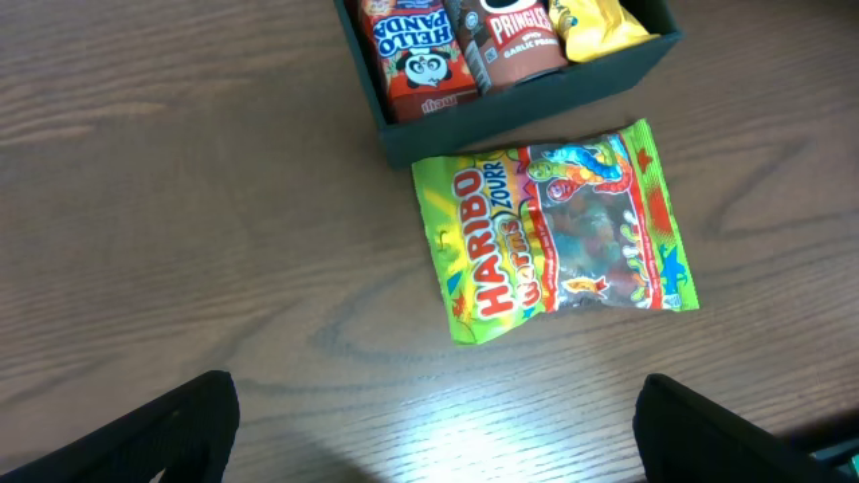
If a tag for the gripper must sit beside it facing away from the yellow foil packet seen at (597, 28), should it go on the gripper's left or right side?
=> Left
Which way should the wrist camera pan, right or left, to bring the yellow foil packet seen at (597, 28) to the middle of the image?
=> Right
